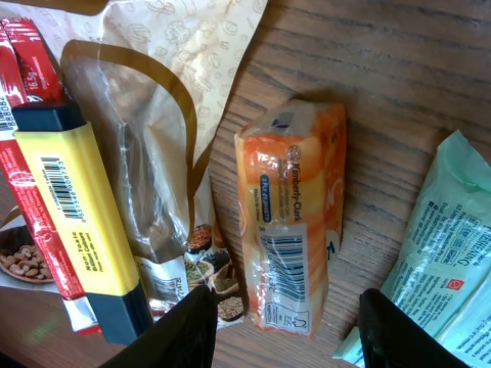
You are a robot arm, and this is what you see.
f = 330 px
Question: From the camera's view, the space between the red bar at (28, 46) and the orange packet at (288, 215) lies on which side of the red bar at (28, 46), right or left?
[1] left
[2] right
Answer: 2

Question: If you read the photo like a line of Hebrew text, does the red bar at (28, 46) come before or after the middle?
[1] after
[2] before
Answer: 1

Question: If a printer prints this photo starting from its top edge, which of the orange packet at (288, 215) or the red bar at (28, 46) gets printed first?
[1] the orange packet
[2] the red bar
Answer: 2

